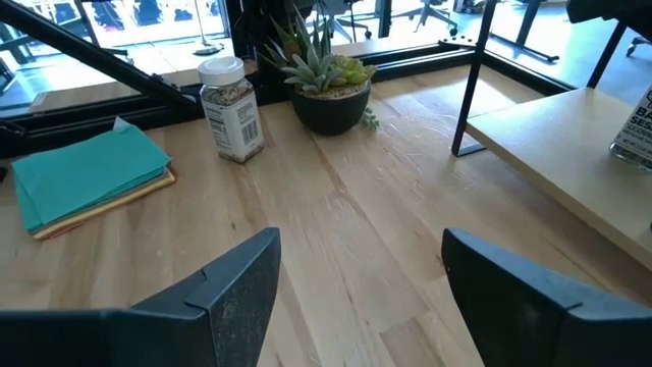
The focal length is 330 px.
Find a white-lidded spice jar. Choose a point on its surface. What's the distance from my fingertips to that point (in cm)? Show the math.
Where the fingertips would meet: at (363, 240), depth: about 10.9 cm
White-lidded spice jar: at (227, 93), depth: about 32.4 cm
Forward = object depth - fingertip depth = 32.4 - 10.9 = 21.5 cm
Right of the fingertips: about -11.3 cm
Down from the fingertips: about -10.8 cm
Straight-line distance = sqrt(forward^2 + right^2 + down^2) = sqrt(21.5^2 + (-11.3)^2 + (-10.8)^2) = 26.6 cm
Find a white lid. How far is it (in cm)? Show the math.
Position in the image: (220, 70)
Edge pixels: (199, 75), (243, 67)
Apparent size = sqrt((243 - 199)^2 + (75 - 67)^2) = 45 px
True size: about 4.1 cm
Distance from the camera = focal length * true size / apparent size = 330 * 4.1 / 45 = 30.1 cm
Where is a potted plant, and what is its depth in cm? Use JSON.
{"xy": [329, 77], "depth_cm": 36.8}
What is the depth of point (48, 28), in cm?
34.0
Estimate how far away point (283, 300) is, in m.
0.25
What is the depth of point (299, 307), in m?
0.24
